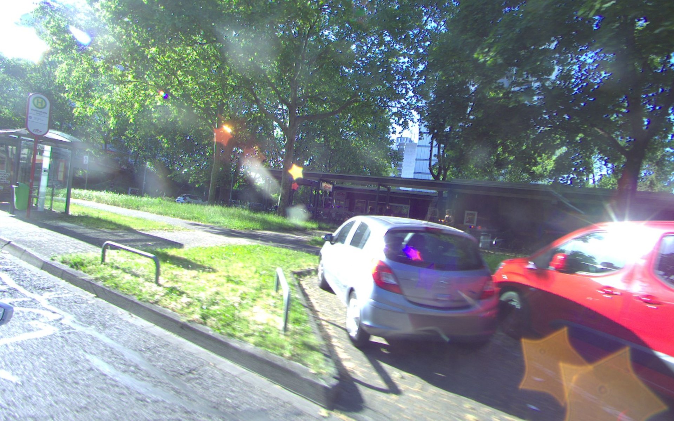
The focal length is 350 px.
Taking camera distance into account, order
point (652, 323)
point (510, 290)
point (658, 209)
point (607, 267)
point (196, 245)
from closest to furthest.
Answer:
point (652, 323) < point (607, 267) < point (510, 290) < point (196, 245) < point (658, 209)

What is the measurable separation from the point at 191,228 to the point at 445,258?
11.0m

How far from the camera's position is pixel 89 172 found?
56.3 meters

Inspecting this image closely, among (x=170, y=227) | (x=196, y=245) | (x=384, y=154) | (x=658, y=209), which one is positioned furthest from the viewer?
(x=384, y=154)

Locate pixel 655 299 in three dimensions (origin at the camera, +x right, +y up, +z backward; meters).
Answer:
(2.97, -0.71, -3.24)

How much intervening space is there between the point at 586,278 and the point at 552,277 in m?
0.46

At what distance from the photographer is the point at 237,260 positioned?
7528mm

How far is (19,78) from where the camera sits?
40714mm

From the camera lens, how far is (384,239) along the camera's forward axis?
12.5 ft

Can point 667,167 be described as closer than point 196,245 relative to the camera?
No

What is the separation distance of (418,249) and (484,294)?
3.02 ft

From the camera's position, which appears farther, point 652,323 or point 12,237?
point 12,237

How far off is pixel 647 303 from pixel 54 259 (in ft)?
26.9

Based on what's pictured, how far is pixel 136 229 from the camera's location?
10372mm

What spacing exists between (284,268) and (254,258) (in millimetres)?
1102

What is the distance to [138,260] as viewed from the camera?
6201 mm

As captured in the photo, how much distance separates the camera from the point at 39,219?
983 cm

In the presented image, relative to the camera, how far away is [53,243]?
720 centimetres

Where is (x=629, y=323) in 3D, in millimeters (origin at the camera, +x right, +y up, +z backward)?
(2865, -980, -3406)

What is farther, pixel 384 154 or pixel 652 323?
pixel 384 154

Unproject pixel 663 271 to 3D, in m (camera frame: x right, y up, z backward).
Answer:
(3.09, -0.47, -3.29)

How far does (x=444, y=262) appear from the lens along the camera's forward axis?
12.6 feet

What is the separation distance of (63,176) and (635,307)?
1545 centimetres
